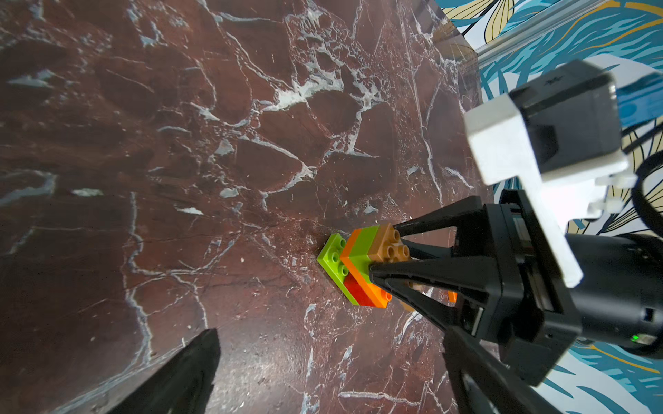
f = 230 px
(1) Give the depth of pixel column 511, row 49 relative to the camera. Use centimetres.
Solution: 59.4 centimetres
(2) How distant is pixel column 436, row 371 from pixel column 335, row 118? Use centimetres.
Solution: 34.7 centimetres
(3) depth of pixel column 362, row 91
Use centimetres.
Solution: 28.6 centimetres
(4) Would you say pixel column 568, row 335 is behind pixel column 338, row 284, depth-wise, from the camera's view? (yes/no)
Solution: no
